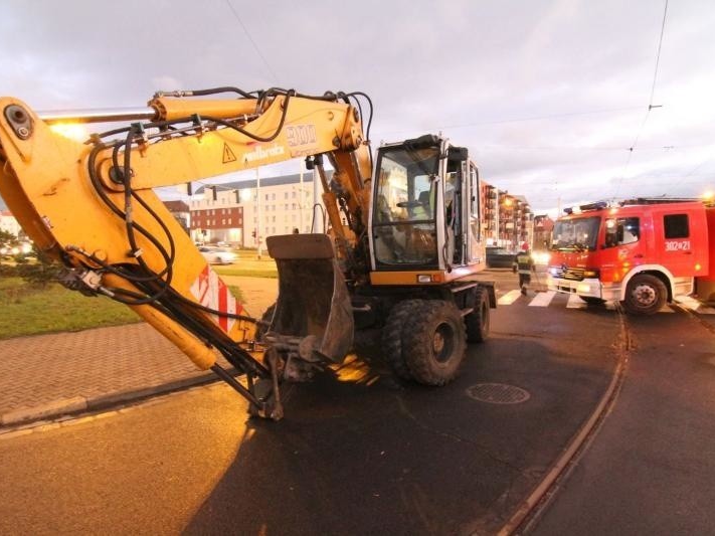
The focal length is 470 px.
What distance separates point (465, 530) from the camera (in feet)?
10.3

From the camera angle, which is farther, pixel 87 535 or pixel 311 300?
pixel 311 300

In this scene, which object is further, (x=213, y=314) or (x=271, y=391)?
(x=271, y=391)

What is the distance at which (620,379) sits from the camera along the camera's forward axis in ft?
21.7

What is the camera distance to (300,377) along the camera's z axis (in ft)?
15.6

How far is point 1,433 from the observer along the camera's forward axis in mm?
4790

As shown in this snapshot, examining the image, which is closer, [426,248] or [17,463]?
[17,463]

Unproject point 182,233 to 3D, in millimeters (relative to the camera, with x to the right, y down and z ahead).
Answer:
(-1469, -287, 3944)

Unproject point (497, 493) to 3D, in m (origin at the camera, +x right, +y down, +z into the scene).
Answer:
(1.05, 1.69, 3.57)

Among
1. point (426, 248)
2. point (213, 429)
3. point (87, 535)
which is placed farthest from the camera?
point (426, 248)

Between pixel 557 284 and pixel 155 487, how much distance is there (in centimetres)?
1301

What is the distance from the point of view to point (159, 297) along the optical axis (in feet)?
11.7

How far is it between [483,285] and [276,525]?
690 centimetres

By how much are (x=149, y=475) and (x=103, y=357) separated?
14.3 ft

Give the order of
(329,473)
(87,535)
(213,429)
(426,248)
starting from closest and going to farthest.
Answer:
(87,535)
(329,473)
(213,429)
(426,248)

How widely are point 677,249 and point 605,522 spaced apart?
11483 mm

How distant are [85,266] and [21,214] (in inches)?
20.7

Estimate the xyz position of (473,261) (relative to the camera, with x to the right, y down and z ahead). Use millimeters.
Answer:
(1896, -100, 7802)

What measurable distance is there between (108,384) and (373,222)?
4173mm

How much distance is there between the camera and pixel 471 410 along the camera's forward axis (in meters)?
5.34

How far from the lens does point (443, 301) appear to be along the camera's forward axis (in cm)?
644

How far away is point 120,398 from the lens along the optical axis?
5786mm

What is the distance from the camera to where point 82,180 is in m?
3.16
